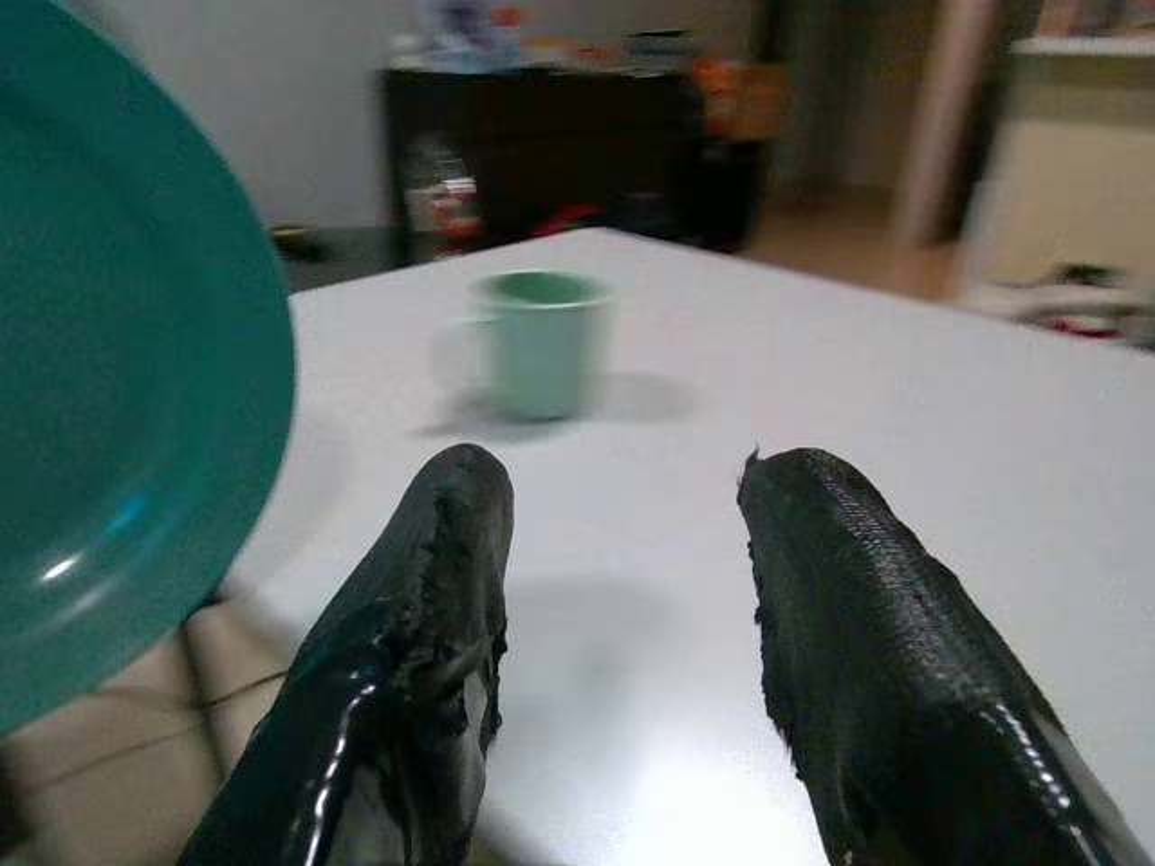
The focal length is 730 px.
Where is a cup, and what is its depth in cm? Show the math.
Position in the image: (551, 370)
Edge pixels: (484, 345), (600, 345)
Span in pixels = 600 − 484 = 116 px
Actual span ≈ 7.4 cm
Distance from the camera = focal length × actual span ÷ span in pixels = 730 × 7.4 ÷ 116 = 46.6 cm
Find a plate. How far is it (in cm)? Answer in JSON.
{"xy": [147, 334], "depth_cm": 23.1}
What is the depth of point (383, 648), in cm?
6.1
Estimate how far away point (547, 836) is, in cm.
23.0
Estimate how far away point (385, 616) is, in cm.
6.2
